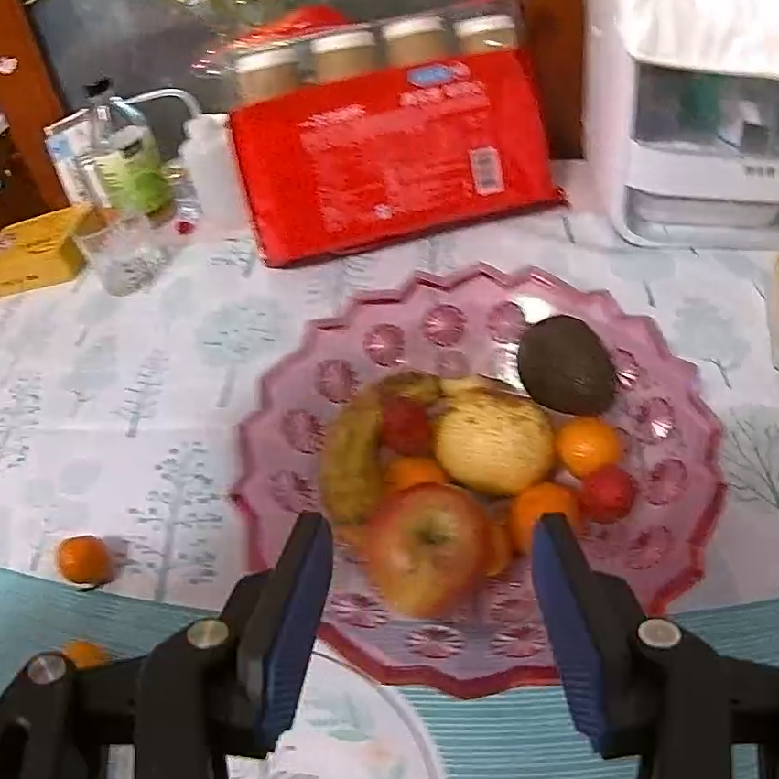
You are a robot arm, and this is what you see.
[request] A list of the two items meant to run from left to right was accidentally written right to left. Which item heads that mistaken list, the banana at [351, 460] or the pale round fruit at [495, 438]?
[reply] the pale round fruit
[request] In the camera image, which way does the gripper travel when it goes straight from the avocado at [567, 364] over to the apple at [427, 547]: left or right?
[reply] left
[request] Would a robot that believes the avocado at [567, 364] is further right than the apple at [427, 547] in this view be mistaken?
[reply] no
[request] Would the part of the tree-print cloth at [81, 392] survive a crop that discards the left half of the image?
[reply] no
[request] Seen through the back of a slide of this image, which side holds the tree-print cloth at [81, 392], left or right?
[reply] right
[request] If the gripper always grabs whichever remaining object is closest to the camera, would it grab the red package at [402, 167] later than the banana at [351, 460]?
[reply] yes
